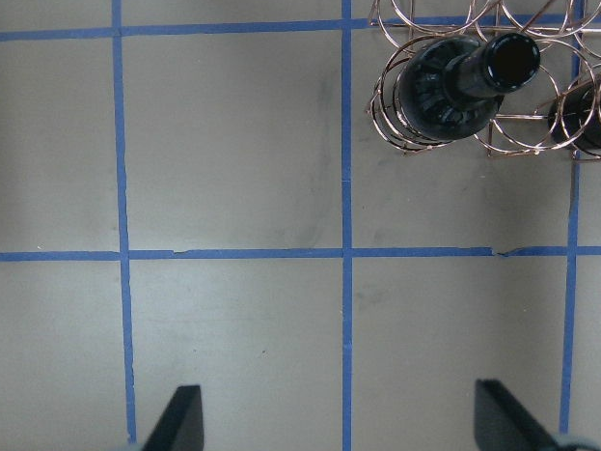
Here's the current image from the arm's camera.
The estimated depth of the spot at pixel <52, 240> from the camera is 49.5 centimetres.
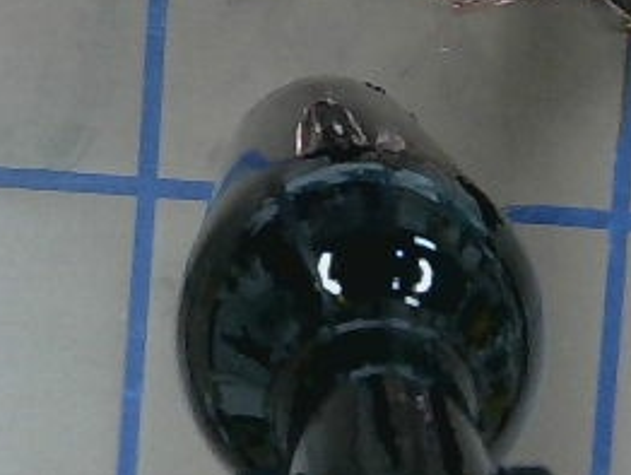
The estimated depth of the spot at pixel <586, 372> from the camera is 57.1 centimetres.
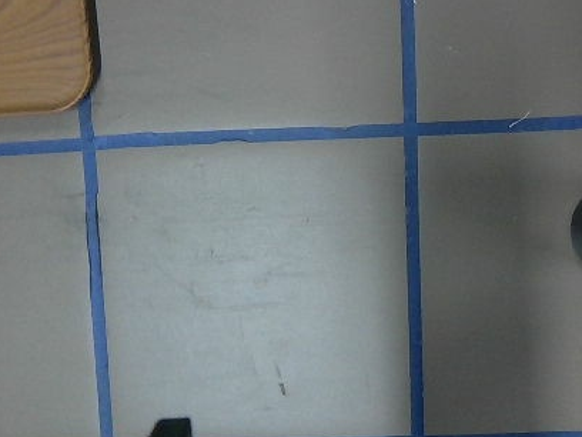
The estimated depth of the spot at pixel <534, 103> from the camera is 46.8 centimetres.
